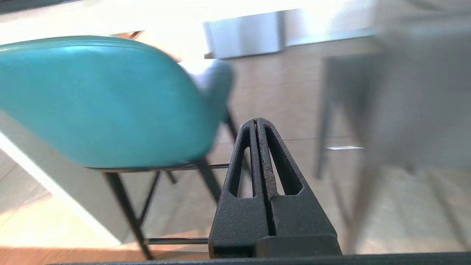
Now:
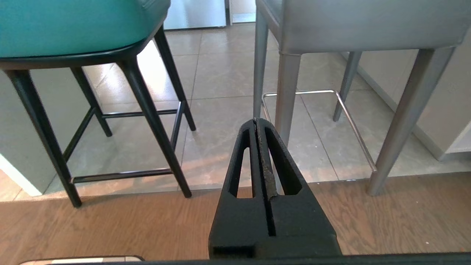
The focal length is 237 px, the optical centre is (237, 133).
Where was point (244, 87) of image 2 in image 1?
[303, 127]
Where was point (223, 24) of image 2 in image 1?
[277, 49]
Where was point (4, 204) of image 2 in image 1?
[92, 251]
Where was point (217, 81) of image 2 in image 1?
[274, 119]
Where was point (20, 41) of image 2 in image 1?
[112, 160]
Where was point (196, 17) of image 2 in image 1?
[249, 45]
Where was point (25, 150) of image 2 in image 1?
[108, 208]
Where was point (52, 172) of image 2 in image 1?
[128, 222]
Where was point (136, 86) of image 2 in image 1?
[206, 177]
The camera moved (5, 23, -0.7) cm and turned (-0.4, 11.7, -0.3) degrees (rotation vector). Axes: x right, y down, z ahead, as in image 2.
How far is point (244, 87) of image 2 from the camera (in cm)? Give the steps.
Same point in image 1: (303, 127)
Lens distortion: small
Without the rotation = (303, 127) rotated by (0.4, -11.7, 0.3) degrees = (253, 126)
Parallax in y = 126 − 87 = 39 px
Pixels from centre = 126 − 133 = -7 px
Depth = (focal length × move down − pixels from centre × move ahead) ÷ parallax = (237 × 23 − (-7) × (-0.7)) ÷ 39 = (5451 − 4.9) ÷ 39 = 5446.1 ÷ 39 = 139.6 cm
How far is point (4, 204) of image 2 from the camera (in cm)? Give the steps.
Same point in image 1: (92, 251)
Lens distortion: small
Without the rotation = (92, 251) rotated by (0.4, -11.7, 0.3) degrees = (15, 268)
Parallax in y = 268 − 204 = 64 px
Pixels from centre = 268 − 133 = 135 px
Depth = (focal length × move down − pixels from centre × move ahead) ÷ parallax = (237 × 23 − 135 × (-0.7)) ÷ 64 = (5451 − (-94.5)) ÷ 64 = 5545.5 ÷ 64 = 86.6 cm
